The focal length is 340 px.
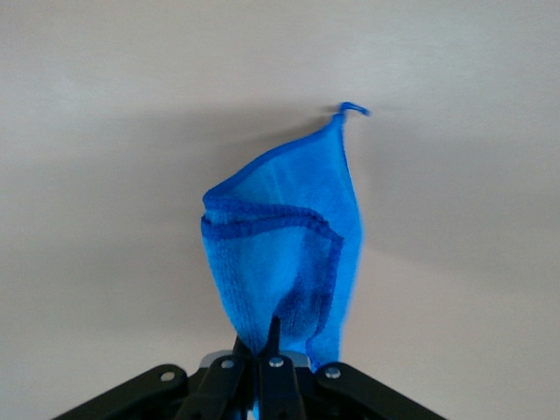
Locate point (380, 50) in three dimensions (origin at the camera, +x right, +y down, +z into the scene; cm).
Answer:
(9.1, -14.4, 30.5)

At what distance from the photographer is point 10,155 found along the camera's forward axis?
0.381 meters

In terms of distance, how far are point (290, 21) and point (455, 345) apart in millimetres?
385

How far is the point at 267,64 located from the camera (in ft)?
1.053

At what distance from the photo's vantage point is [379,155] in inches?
13.09

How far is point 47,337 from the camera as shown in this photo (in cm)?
45.6

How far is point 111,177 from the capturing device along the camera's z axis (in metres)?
0.373

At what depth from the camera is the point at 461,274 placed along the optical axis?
0.354 m

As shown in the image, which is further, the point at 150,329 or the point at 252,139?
the point at 150,329

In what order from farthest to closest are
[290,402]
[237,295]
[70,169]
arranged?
[70,169] > [237,295] > [290,402]

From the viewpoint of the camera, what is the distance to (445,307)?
14.50 inches

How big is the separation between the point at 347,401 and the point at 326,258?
0.126 meters

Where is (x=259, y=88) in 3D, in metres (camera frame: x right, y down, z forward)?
(-0.019, -0.118, 0.330)

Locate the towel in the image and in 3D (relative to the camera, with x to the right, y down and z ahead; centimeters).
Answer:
[283, 254], at (0.2, 2.5, 19.2)

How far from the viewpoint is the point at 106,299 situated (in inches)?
16.65

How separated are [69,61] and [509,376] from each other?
1.934 feet

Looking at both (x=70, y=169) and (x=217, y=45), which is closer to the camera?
(x=217, y=45)

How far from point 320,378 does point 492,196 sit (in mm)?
305
